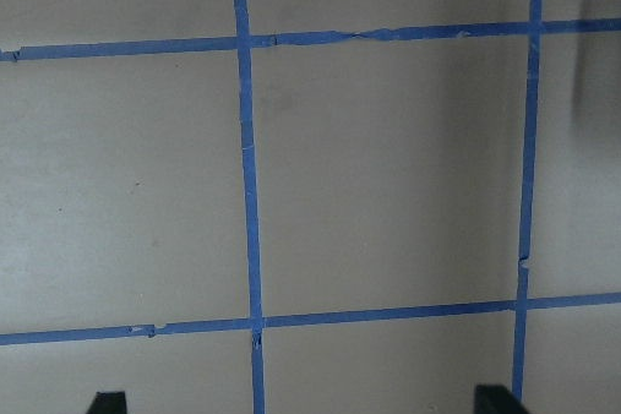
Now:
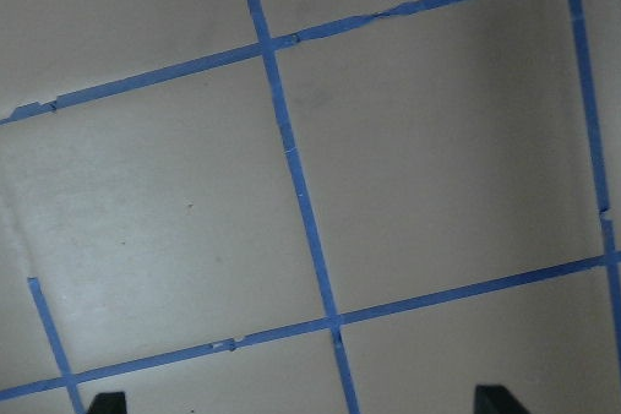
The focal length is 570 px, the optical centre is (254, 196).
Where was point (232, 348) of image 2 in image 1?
[151, 334]
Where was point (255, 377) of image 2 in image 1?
[169, 367]
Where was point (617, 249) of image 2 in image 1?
[529, 296]
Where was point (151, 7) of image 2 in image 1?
out of view
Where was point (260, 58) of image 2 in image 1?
[235, 51]
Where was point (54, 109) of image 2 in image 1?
[15, 59]
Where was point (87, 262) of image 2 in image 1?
[18, 222]
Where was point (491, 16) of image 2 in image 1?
[457, 59]
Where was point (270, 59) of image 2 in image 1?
[244, 55]
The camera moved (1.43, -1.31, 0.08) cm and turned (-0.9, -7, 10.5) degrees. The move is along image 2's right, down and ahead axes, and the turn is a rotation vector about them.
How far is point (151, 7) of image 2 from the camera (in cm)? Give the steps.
Match in image 1: out of view, so can't triangulate
Depth by eye ≈ 44.7 cm
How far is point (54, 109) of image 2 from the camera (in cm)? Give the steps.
Match in image 1: (15, 59)
Lens distortion: small
Corrected for the turn = (15, 59) rotated by (0.9, 7, -10.5) degrees = (72, 94)
Shift in x = 72 - 54 = 18 px
Pixels from centre = 72 - 254 = -182 px
Depth = (focal length * move right - pixels from centre * move ahead) / shift = (570 * 1.43 - (-182) * 0.08) / 18 = (815.1 - (-14.56)) / 18 = 829.66 / 18 = 46.1 cm
